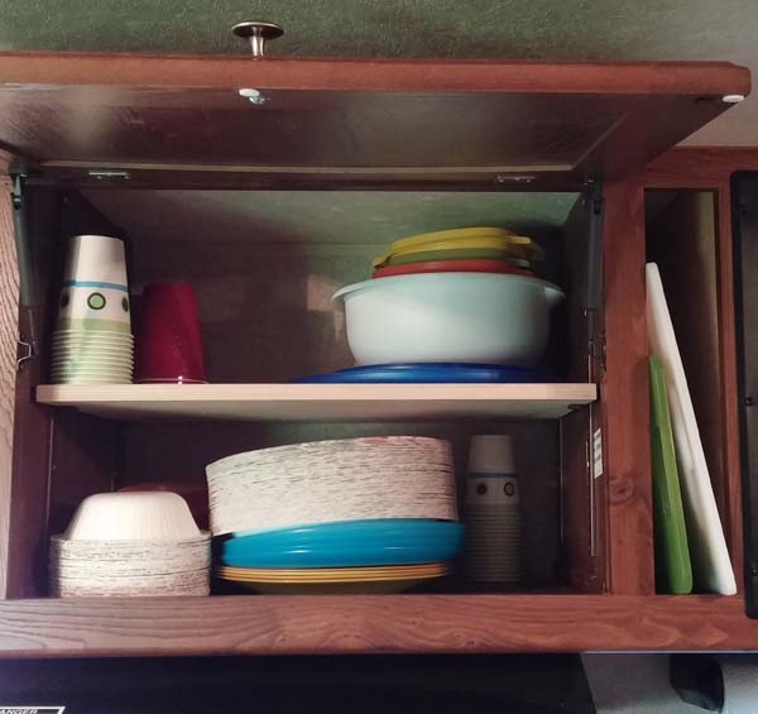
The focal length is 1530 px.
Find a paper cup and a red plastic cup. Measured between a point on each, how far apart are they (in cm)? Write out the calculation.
Paper cup: pixel (96, 262), depth ≈ 164.9 cm
Red plastic cup: pixel (168, 336), depth ≈ 176.1 cm
Difference in the image plane ≈ 10.0 cm
Depth difference = 176.1 - 164.9 = 11.2 cm
Total distance = √(difference in the image plane² + depth difference²) = √(10.0² + 11.2²) = 15.0 cm
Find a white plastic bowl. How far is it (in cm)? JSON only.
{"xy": [449, 319], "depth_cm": 164.6}
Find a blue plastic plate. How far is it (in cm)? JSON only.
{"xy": [425, 373], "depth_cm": 163.2}
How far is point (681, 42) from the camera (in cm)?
155.6
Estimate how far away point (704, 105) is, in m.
1.45
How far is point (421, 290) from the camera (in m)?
1.65
